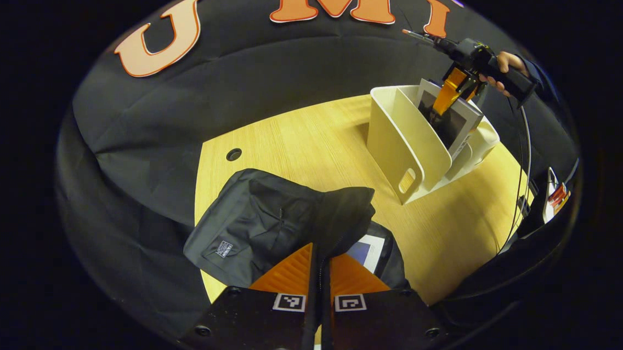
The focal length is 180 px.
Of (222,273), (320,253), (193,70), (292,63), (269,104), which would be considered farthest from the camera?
(269,104)

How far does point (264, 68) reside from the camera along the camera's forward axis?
0.41 meters

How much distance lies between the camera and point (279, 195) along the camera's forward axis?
13.59 inches

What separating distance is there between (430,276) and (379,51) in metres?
0.75

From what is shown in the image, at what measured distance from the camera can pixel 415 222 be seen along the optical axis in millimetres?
348

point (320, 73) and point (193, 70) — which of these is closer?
point (193, 70)

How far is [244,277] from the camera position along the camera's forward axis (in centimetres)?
24.8

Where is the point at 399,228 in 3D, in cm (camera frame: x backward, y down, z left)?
(-34.8, 13.9, -20.1)

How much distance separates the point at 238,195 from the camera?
343 millimetres

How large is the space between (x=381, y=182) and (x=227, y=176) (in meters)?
0.45

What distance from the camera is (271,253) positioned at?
28.2 cm

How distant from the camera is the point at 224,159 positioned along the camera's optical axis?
54.1 centimetres

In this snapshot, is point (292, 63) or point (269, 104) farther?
point (269, 104)

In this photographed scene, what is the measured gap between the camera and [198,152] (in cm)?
59.6

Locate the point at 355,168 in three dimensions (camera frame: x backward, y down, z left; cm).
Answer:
(-45.5, -2.0, -11.7)

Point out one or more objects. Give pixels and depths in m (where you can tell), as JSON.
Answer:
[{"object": "white bookshelf", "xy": [402, 136], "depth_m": 0.293}, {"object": "portrait-covered book", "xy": [456, 125], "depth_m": 0.252}, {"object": "black schoolbag", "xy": [261, 227], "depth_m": 0.311}, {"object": "cable", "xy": [529, 150]}, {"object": "blue-covered book", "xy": [368, 252]}, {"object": "wooden table", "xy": [306, 142], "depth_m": 0.530}]

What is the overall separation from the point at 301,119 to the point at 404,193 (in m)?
0.43

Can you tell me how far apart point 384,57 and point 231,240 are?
0.75 meters
